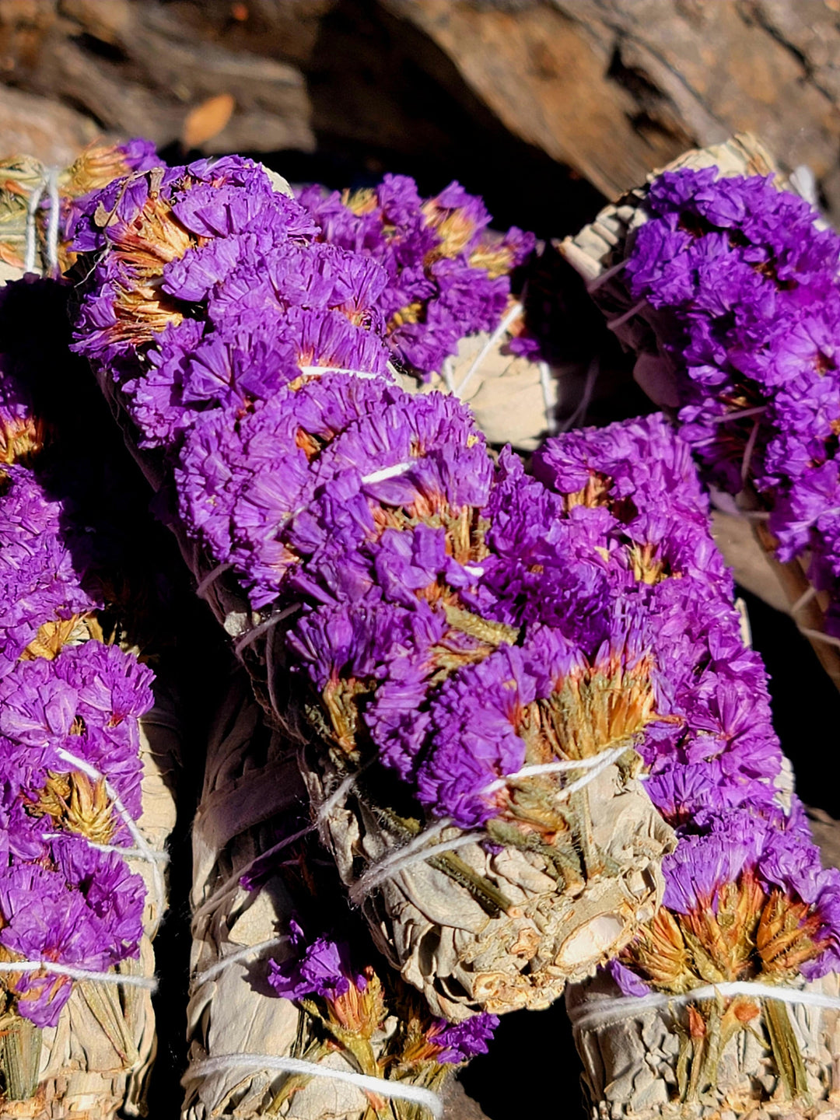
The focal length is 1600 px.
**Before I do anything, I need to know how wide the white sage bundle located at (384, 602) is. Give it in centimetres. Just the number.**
3.8

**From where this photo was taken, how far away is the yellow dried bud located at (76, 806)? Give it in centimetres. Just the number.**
18.7

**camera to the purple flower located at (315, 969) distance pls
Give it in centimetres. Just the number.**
17.9

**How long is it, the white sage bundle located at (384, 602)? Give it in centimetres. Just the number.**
9.4

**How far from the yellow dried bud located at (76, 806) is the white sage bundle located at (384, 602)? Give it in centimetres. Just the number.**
5.1

